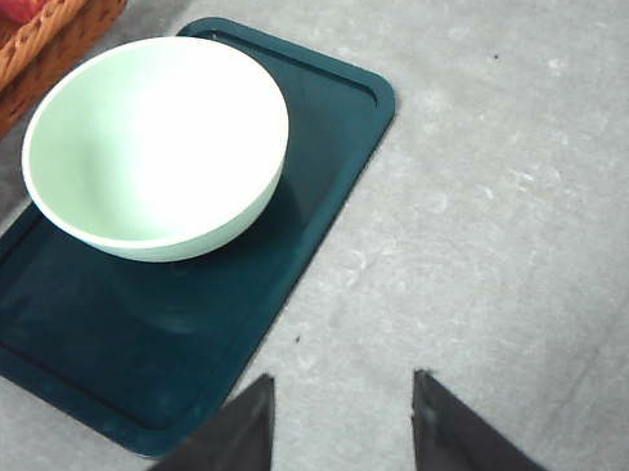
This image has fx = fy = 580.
What's the distance from my viewpoint to the spot at <3, 278>? Measure in centimetres. Digits only.
33.5
For this image, determine the depth of the spot at <426, 66>. Measure in centimetres. Digits only.
40.0
How far away from the viewer does the spot at <351, 350> sit? Measure in centimetres. Digits only.
30.7
Estimate the camera's range to the spot at <228, 90>. Measure in centimetres. Digits only.
34.0
Checking: how far is the spot at <427, 344> from my camera right now? Measure in centimetres. Digits only.
30.6
Is distance camera to the spot at <166, 268> smaller than 44 cm?
Yep.
How far is the spot at <98, 224> from where the picture was taken? Measure in centimetres. Digits only.
31.6
